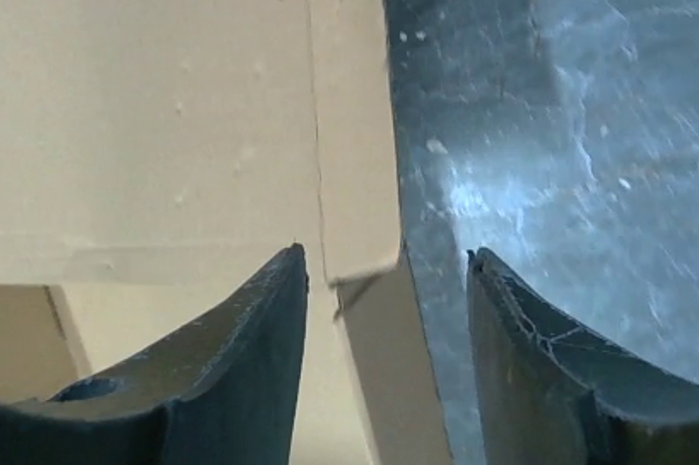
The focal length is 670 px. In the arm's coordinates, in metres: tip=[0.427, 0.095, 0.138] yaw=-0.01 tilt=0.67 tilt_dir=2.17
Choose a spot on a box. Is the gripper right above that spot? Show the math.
Box: at (117, 77)
Where the gripper would land: (523, 130)
Offset right in the image ~ -0.173 m
Offset up in the image ~ 0.013 m
Image right, in the arm's axes = (cos(yaw), sin(yaw)) = (cos(-0.01), sin(-0.01)) = (1.000, -0.010)
Image up, in the arm's axes = (-sin(yaw), cos(yaw)) = (0.010, 1.000)
Move = offset right * image right + offset up * image up = -0.173 * (1.000, -0.010) + 0.013 * (0.010, 1.000) = (-0.173, 0.015) m
Target = tip + move = (0.427, 0.095) + (-0.173, 0.015) = (0.254, 0.110) m
Distance to move = sqrt((-0.173)**2 + 0.015**2) = 0.174 m
Lined up (within 0.02 m)? 0.174 >= 0.02, so no
